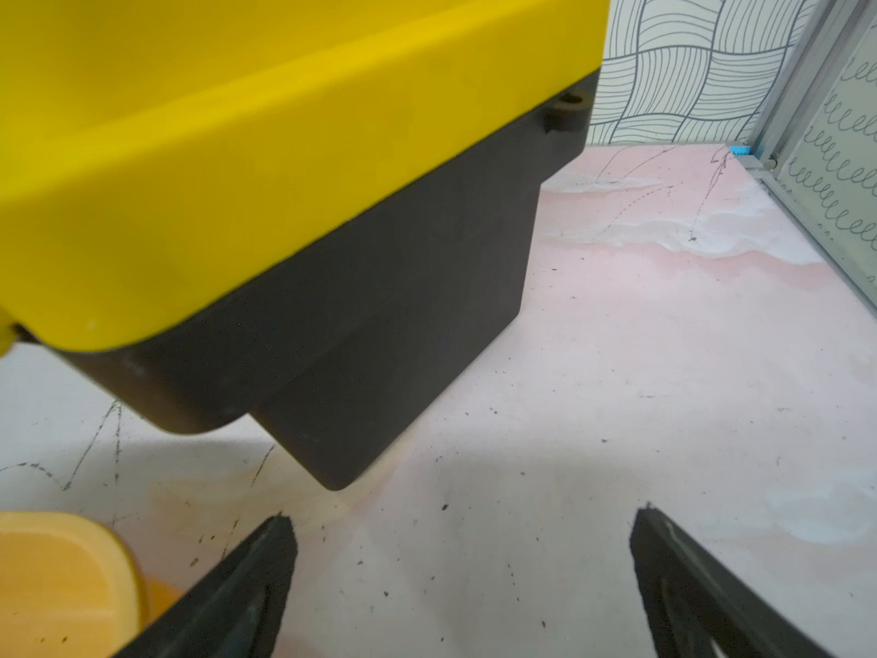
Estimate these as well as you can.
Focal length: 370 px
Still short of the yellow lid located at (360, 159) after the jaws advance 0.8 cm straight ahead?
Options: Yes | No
Yes
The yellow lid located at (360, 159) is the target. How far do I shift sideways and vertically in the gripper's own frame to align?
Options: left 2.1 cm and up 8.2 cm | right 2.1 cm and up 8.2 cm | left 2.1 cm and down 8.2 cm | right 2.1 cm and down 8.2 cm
left 2.1 cm and up 8.2 cm
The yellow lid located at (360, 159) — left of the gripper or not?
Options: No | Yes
Yes
